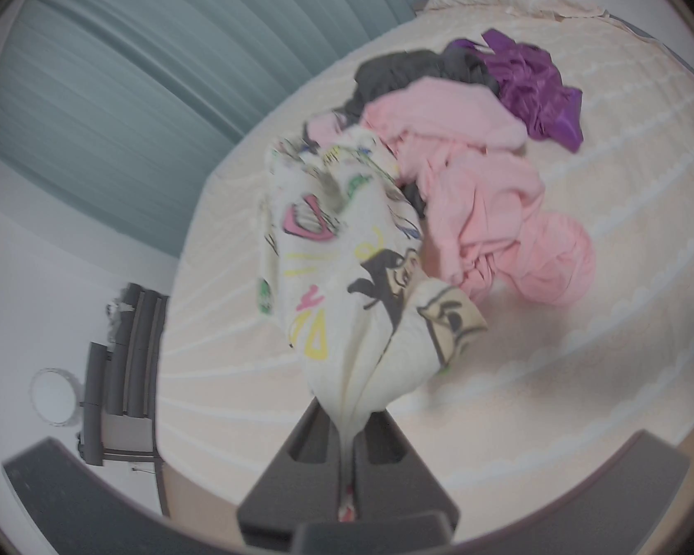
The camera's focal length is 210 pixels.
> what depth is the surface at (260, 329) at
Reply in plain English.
It's about 32.7 cm away.
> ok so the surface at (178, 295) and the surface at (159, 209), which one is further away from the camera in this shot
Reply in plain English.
The surface at (159, 209) sits farther back.
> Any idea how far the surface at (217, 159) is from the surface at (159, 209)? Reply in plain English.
Best guess: 81.4 cm.
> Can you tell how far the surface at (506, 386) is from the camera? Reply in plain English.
14.2 cm from the camera.
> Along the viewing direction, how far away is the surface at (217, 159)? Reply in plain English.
The depth is 128.7 cm.
